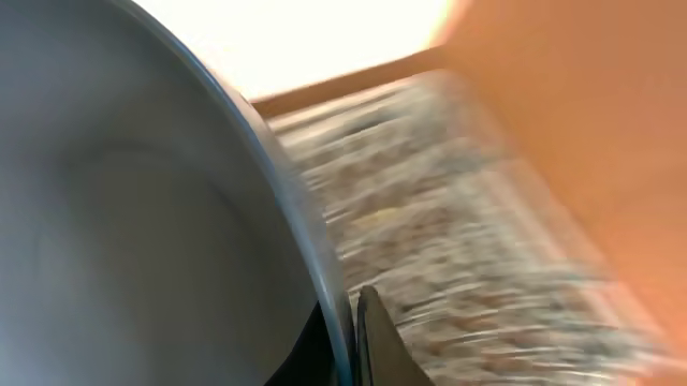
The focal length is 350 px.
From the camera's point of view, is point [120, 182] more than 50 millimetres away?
yes
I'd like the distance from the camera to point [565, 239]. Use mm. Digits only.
461
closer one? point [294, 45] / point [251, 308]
point [251, 308]
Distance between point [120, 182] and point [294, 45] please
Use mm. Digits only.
394
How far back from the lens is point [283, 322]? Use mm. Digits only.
118
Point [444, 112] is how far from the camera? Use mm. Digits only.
510
